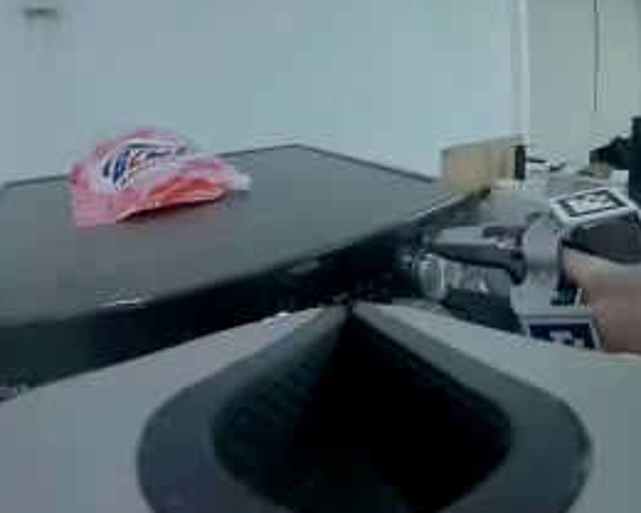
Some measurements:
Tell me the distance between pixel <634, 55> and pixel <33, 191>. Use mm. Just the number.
4874
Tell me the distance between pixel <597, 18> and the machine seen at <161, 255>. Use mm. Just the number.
3579
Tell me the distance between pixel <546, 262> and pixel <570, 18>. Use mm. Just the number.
2816
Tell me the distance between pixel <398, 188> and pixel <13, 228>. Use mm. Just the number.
445
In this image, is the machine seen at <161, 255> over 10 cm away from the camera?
Yep
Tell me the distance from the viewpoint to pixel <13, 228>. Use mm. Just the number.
356
